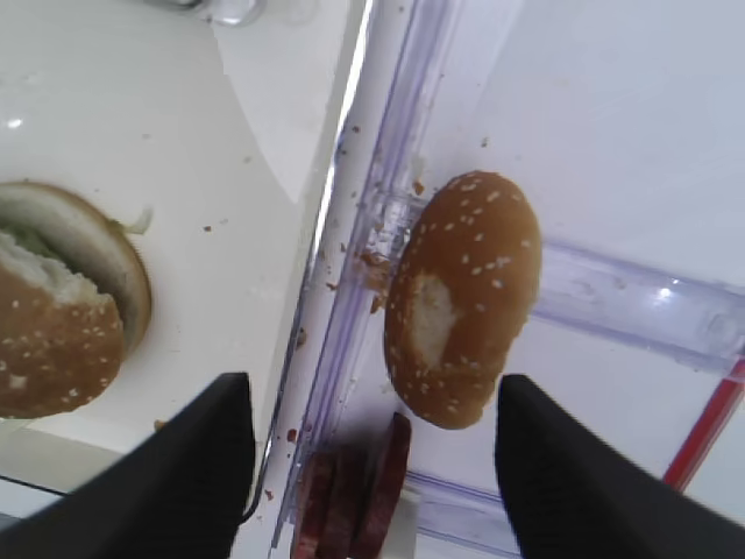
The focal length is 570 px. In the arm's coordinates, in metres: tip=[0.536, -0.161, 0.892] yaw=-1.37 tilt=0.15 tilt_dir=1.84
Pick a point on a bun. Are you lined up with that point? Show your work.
Bun: pixel (463, 290)
Where the gripper would land: (405, 288)
Offset right in the image: about 0.018 m
Offset up in the image: about 0.009 m
Image right, in the arm's axes = (cos(yaw), sin(yaw)) = (cos(-1.37), sin(-1.37)) = (0.199, -0.980)
Image up, in the arm's axes = (-sin(yaw), cos(yaw)) = (0.980, 0.199)
Move = offset right * image right + offset up * image up = 0.018 * (0.199, -0.980) + 0.009 * (0.980, 0.199) = (0.012, -0.016) m
Target = tip + move = (0.536, -0.161) + (0.012, -0.016) = (0.548, -0.177) m
Length of the move = sqrt(0.012^2 + (-0.016)^2) = 0.02000 m
Lined up (within 0.02 m)? 0.02000 >= 0.02, so no
